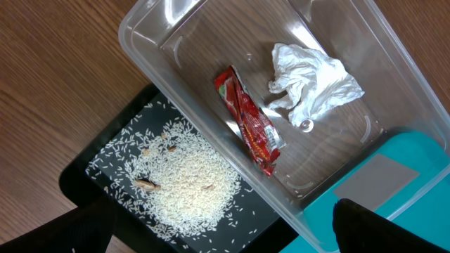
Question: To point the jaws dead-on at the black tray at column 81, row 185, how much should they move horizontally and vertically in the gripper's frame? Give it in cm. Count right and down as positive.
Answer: [-19.0, +12.8]

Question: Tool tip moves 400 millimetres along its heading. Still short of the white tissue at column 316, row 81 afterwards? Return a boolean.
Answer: False

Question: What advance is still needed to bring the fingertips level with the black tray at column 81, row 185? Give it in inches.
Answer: 6.4

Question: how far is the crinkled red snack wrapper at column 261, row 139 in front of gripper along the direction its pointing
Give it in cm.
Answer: 18.3

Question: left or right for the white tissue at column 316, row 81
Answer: right

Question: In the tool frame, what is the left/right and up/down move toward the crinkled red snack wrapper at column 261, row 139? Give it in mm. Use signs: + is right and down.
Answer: [+45, +69]

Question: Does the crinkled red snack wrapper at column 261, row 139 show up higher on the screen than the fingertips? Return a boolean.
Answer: True

